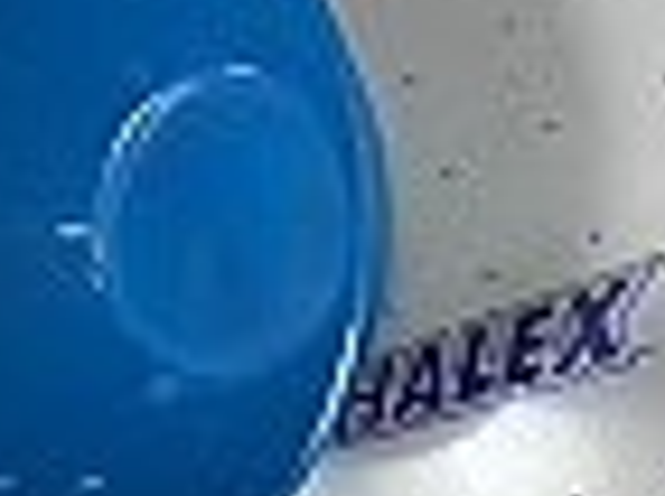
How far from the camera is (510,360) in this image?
0.189 meters

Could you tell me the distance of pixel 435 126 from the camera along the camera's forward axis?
0.196 meters

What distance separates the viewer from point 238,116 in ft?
0.729

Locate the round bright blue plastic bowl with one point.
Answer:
(107, 229)

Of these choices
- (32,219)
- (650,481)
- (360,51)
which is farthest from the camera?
(32,219)

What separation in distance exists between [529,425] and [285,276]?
70 mm

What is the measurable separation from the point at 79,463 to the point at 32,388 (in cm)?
2.7

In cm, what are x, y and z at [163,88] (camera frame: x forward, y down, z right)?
(23.2, -4.4, -4.7)

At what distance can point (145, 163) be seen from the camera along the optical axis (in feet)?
0.781

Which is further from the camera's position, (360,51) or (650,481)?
(360,51)

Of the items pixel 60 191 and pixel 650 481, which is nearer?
pixel 650 481

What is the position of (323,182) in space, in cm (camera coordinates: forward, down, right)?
(21.1, -1.6, -0.2)

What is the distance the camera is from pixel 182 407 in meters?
0.224

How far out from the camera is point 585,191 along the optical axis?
179mm

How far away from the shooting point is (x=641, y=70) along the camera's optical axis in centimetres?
17.3

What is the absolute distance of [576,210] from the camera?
0.591 ft

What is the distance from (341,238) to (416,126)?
33 mm
